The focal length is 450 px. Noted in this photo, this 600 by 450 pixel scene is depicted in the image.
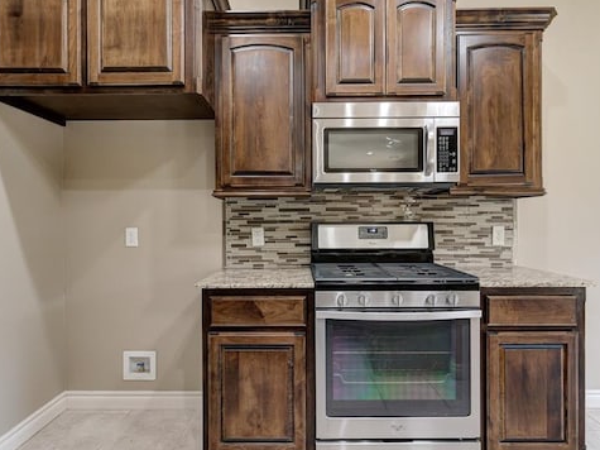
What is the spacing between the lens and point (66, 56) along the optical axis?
206 centimetres

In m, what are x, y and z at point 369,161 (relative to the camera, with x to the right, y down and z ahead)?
(0.35, -0.33, 2.30)

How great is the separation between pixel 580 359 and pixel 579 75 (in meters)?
1.73

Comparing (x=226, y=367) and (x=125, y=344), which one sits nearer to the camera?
(x=226, y=367)

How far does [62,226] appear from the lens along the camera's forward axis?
2714mm

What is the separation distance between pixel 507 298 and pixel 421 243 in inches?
27.6

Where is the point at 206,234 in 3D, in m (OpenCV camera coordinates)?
(-0.57, 0.06, 2.73)

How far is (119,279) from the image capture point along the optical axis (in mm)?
2732

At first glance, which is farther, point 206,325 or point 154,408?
point 154,408

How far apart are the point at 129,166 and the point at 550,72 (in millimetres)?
2621

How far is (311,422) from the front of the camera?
2032mm

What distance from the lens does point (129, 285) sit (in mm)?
2731

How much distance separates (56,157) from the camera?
2.64 metres

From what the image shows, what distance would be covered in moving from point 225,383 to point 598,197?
242cm

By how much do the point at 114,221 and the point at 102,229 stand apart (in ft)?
0.27

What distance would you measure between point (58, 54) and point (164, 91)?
503mm

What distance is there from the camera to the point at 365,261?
2639 millimetres

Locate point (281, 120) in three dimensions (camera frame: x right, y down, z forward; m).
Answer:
(-0.10, -0.55, 2.35)

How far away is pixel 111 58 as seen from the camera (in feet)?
6.76

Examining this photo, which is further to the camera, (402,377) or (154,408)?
(154,408)

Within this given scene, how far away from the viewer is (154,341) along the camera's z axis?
8.99ft
